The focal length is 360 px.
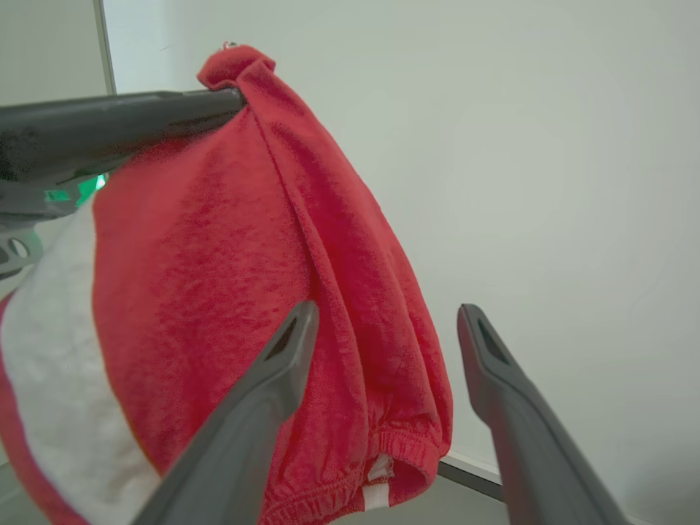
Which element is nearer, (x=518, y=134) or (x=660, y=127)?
(x=660, y=127)

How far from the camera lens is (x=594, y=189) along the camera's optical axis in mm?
430

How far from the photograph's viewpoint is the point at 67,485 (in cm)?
11.2

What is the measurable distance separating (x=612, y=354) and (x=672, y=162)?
0.26m

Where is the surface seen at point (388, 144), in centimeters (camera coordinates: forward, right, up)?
(59.1, 6.2, 19.1)

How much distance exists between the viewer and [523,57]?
0.45m

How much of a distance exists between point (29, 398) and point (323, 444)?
3.77 inches

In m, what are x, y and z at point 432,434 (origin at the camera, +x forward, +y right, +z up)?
(0.139, 0.034, -0.071)

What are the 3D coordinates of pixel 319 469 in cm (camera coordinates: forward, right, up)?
(13.2, -1.2, -8.0)

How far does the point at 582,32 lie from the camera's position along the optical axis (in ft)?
1.32

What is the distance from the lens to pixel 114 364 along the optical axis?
11.6cm

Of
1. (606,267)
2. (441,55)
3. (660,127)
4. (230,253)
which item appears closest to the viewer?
(230,253)

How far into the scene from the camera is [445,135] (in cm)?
53.1

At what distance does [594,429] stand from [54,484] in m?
0.63

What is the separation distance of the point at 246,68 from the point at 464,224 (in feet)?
1.51

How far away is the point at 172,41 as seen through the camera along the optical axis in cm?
83.7

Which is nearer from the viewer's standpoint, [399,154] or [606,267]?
[606,267]

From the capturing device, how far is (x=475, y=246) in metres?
0.54

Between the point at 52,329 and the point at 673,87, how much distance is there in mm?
563

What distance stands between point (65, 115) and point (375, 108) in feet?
1.72

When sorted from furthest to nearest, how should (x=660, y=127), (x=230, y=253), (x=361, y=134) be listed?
(x=361, y=134), (x=660, y=127), (x=230, y=253)

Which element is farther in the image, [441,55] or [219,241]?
[441,55]

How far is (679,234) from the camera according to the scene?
1.254 ft
